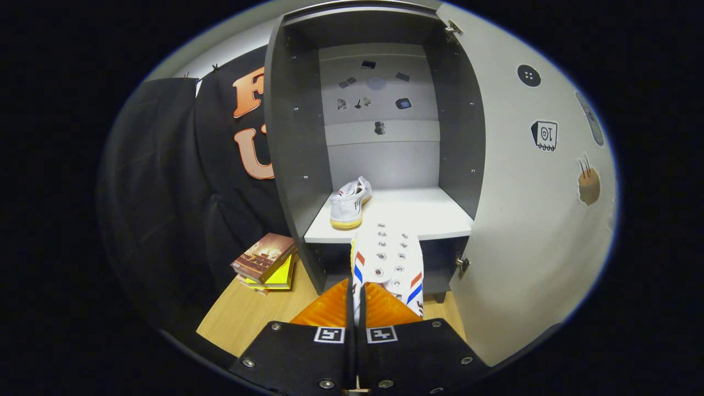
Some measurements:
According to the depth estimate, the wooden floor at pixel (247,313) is 416 millimetres from the camera.
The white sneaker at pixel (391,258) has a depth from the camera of 149 millimetres.
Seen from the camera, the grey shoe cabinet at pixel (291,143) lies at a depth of 301 millimetres.
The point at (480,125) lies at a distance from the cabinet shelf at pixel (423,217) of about 254 millimetres.
